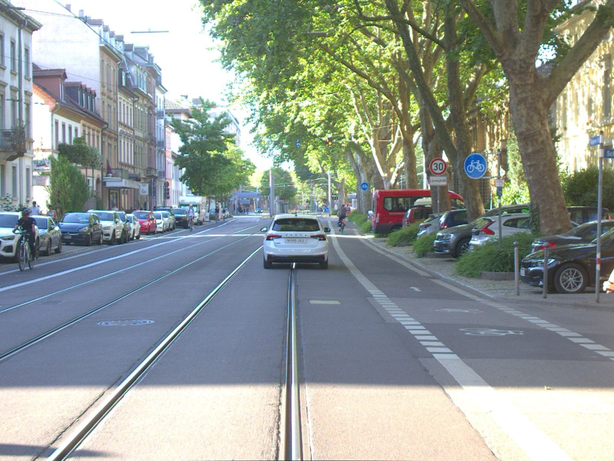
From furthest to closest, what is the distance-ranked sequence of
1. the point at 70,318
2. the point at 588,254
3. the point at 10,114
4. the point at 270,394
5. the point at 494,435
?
the point at 10,114, the point at 588,254, the point at 70,318, the point at 270,394, the point at 494,435

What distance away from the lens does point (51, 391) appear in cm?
1124

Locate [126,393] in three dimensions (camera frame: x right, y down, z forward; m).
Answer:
(-1.51, 1.36, 11.00)

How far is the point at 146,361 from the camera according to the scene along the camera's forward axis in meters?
13.4

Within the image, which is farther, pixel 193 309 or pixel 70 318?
pixel 193 309

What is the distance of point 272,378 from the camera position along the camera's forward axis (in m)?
12.0

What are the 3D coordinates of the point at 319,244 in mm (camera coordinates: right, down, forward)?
(318, 365, 33693)

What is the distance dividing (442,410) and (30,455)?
11.0 feet

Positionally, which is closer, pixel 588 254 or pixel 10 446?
pixel 10 446

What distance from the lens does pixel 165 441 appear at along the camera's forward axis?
8.79 metres

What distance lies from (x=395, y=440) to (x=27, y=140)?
6206 cm

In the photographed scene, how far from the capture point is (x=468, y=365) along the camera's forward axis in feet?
43.5

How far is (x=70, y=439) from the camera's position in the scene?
8816mm

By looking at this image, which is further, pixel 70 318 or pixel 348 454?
pixel 70 318

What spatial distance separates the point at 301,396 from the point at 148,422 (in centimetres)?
197

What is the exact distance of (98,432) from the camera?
30.7ft

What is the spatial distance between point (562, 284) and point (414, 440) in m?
17.2

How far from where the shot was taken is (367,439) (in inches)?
348

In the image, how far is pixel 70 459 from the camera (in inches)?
321

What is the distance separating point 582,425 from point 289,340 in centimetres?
637

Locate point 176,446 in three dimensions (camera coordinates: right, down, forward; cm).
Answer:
(-85, 140, 857)

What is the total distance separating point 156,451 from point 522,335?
8.85 meters

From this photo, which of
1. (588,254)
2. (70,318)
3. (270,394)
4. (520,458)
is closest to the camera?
(520,458)
